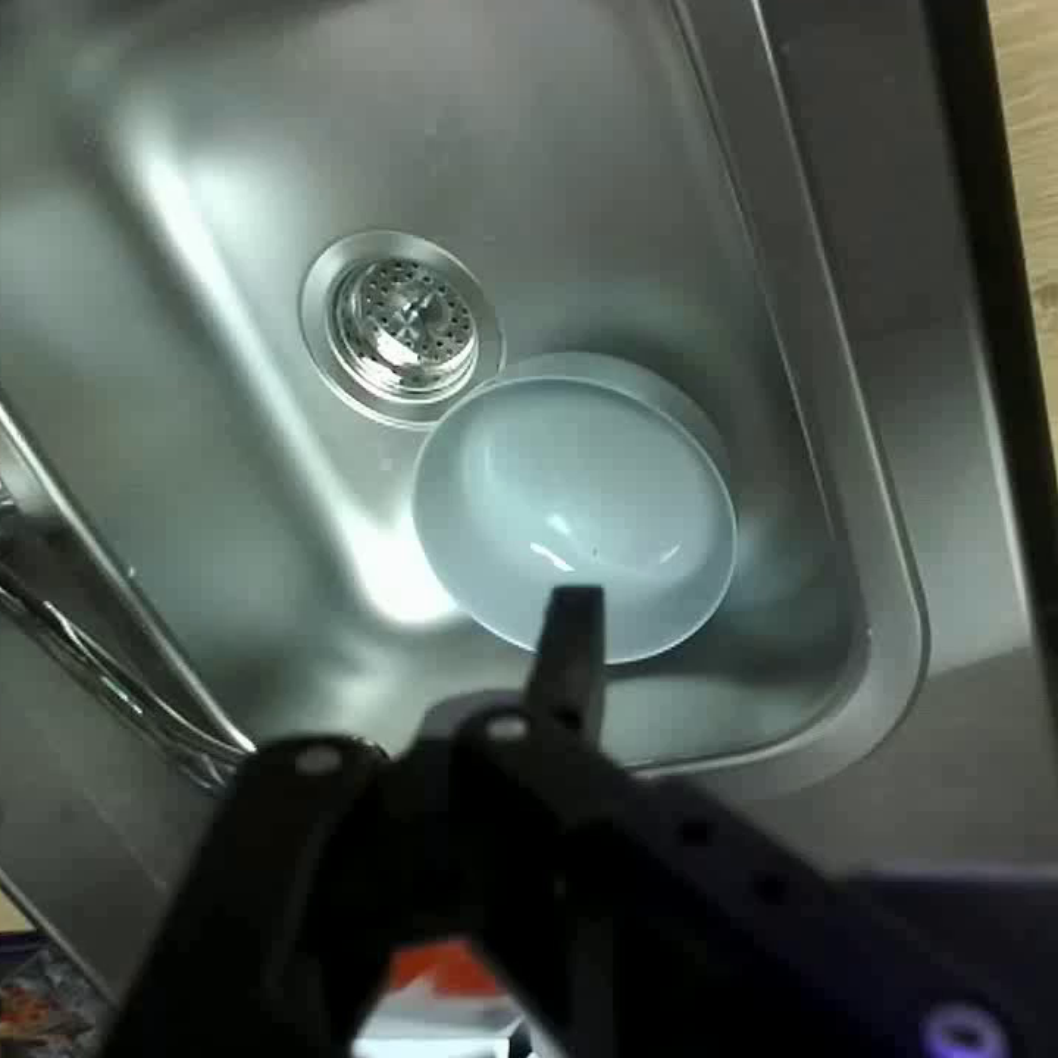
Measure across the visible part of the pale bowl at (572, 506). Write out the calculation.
Real span ≈ 17.7 cm
Edges: (415, 477), (738, 531)
Span in the image = √((738 - 415)² + (531 - 477)²) = 327 px
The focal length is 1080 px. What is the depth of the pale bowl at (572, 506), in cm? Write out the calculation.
Distance from the camera = focal length · real span / span in the image = 1080 · 17.7 / 327 = 58.5 cm
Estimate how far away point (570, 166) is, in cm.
51.1
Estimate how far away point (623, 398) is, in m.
0.56
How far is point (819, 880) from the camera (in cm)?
8.7
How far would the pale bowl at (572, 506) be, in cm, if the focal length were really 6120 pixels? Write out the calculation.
Distance from the camera = focal length · real span / span in the image = 6120 · 17.7 / 327 = 331.3 cm
